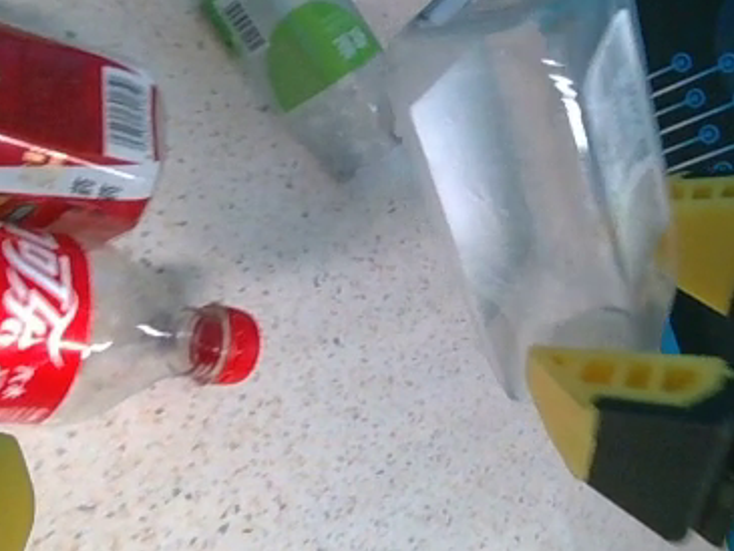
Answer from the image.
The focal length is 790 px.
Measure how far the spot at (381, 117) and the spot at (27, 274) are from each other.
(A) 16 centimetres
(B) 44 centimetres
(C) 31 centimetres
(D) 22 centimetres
(D) 22 centimetres
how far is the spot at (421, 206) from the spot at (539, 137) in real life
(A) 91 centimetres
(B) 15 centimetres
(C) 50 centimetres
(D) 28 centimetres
(D) 28 centimetres
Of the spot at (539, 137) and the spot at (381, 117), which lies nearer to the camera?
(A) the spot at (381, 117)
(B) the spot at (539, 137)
(B) the spot at (539, 137)
